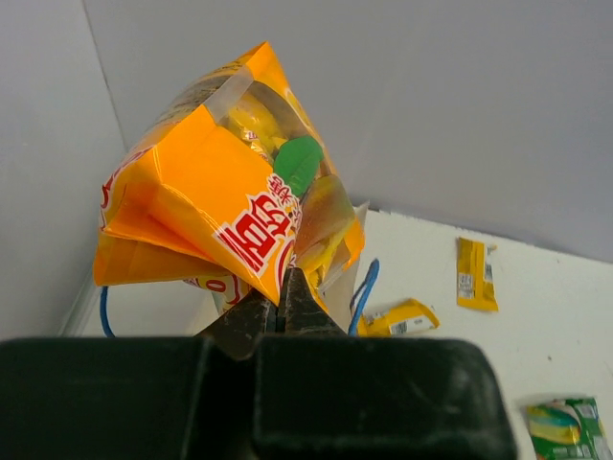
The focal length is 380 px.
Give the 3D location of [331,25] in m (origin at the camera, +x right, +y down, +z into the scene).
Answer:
(0.038, -0.241, 0.432)

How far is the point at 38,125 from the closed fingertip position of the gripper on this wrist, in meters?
0.387

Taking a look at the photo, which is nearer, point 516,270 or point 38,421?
point 38,421

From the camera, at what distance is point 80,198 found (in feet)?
1.677

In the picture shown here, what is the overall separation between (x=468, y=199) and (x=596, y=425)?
0.379m

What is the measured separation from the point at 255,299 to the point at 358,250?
0.118 m

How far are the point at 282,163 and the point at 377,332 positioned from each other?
1.478ft

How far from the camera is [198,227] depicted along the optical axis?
0.100 m

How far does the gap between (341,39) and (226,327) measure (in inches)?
17.47

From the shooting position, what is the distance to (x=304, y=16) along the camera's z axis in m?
0.427

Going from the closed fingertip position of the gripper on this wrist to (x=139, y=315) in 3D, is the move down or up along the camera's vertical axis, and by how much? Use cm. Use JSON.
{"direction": "down", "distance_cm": 9.9}

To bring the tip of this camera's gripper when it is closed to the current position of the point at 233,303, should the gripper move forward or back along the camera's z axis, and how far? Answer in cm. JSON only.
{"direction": "back", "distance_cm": 2.3}

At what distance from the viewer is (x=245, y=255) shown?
4.10 inches

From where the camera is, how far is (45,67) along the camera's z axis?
1.267 ft

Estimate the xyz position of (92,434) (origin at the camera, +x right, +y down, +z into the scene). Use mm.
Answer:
(-16, 16, 29)

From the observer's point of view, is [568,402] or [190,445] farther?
[568,402]

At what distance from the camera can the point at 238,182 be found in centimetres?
11.5

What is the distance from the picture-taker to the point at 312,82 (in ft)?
1.641

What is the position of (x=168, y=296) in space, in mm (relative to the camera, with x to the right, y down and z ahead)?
(-192, 92, 549)

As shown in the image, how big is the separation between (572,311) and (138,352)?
81.3cm

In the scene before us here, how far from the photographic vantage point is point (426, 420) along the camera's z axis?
0.030 m

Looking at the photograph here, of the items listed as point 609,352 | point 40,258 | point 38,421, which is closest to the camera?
point 38,421

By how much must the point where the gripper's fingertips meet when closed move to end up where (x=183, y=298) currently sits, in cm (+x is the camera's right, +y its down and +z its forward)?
(-16.5, 7.8, 40.3)

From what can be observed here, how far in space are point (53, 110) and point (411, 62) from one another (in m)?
0.420

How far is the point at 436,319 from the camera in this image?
57.1cm

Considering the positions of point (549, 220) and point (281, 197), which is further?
point (549, 220)

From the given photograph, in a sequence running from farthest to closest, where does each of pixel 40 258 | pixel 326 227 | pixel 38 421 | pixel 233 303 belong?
pixel 40 258, pixel 326 227, pixel 233 303, pixel 38 421
